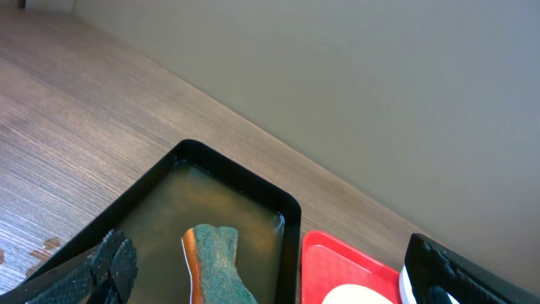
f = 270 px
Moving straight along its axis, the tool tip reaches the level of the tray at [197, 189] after 232 mm.
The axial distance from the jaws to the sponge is 132 mm.
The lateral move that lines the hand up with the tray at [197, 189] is 96 mm to the left.
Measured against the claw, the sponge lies left.
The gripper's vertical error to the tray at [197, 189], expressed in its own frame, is 130 mm down.
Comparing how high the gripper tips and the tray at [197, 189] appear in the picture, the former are lower.
